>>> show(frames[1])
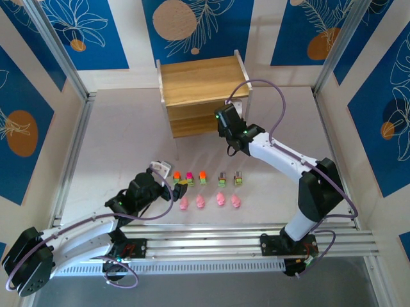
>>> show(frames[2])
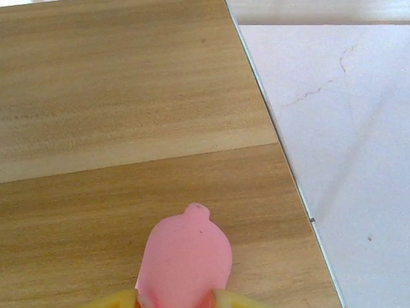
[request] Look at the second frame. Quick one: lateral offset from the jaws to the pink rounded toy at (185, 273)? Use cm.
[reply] 0.2 right
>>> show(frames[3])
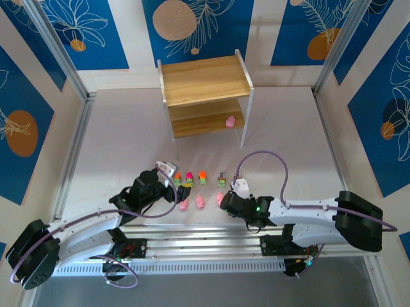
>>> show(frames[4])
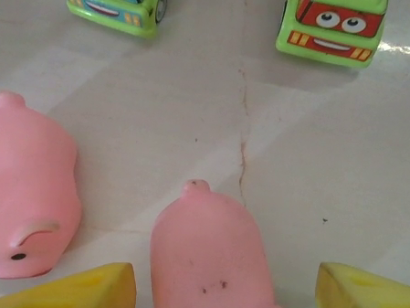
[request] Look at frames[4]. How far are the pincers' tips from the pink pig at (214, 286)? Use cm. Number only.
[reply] 1.2
